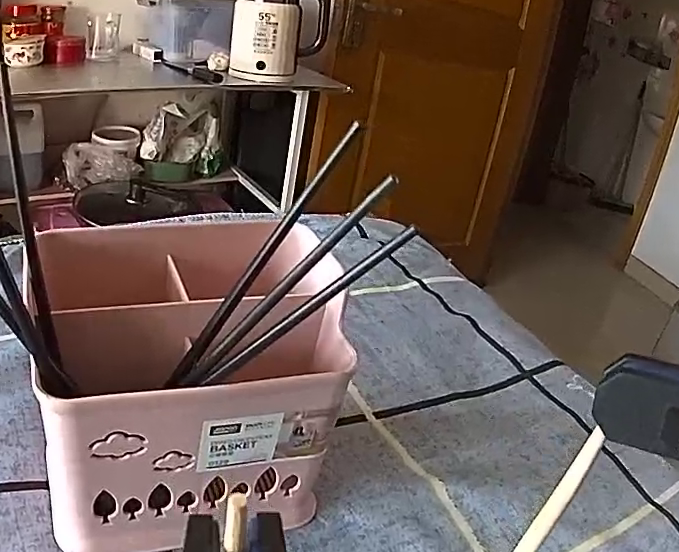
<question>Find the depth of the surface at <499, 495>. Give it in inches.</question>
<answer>~14.5 inches</answer>
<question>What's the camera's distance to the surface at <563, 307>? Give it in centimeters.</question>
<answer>~233.8 centimeters</answer>
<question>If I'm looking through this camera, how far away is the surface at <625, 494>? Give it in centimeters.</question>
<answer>~39.6 centimeters</answer>
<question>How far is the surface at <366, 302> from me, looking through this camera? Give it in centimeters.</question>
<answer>~55.6 centimeters</answer>
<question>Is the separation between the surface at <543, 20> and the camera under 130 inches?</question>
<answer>yes</answer>
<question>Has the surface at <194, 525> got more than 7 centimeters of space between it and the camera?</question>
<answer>yes</answer>
